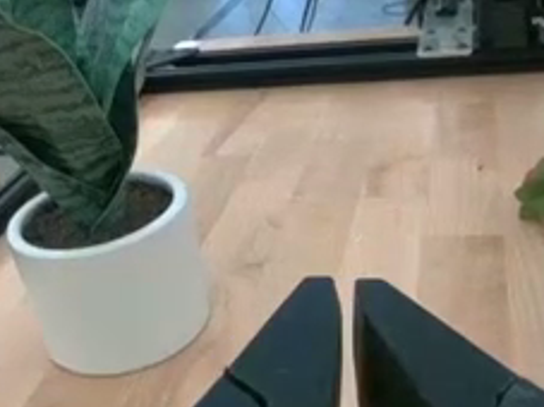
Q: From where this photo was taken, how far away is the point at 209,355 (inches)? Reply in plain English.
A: Roughly 15.8 inches from the viewpoint.
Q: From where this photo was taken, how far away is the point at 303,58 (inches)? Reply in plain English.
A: Roughly 30.8 inches from the viewpoint.
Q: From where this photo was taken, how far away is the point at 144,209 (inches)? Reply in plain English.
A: Roughly 16.3 inches from the viewpoint.
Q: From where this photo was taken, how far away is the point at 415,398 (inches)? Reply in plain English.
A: Roughly 3.0 inches from the viewpoint.
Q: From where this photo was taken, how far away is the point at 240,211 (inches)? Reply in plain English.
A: Roughly 21.2 inches from the viewpoint.
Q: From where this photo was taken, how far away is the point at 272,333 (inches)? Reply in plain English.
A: Roughly 3.4 inches from the viewpoint.
